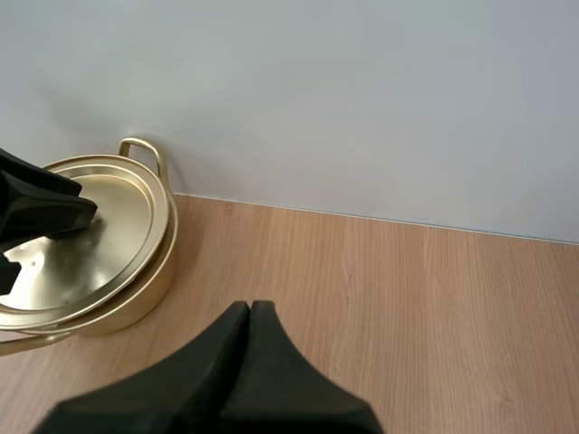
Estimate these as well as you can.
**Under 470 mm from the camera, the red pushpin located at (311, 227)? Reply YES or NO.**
not in this picture

